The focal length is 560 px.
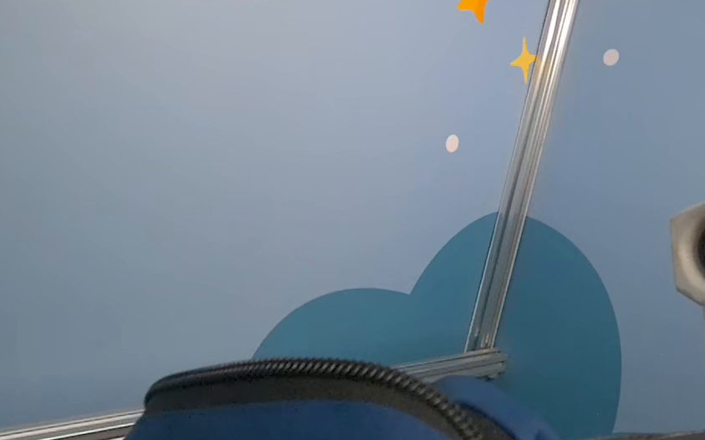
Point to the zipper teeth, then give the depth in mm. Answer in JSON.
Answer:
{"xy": [352, 370], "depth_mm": 102}

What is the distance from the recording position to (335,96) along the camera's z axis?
63.7cm

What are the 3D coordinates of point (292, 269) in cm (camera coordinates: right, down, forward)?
(-5.9, 5.2, 67.0)

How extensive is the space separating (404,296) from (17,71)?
0.47 metres

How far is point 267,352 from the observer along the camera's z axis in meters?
0.68

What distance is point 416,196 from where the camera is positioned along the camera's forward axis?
0.73 m

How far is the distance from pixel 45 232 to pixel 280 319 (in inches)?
9.49

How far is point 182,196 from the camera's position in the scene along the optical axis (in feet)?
1.92

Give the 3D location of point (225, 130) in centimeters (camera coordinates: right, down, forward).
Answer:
(-11.5, -8.2, 58.8)

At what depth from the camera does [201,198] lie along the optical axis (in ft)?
1.95

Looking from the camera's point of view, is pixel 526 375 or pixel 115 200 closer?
pixel 115 200

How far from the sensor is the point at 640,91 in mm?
676

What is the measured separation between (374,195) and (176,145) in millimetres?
231

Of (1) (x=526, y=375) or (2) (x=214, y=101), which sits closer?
(2) (x=214, y=101)

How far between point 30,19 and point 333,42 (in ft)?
0.84

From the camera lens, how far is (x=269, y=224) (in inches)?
25.17

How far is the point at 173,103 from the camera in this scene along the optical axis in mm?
557

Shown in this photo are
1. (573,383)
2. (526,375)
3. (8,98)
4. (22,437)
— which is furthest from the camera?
(526,375)
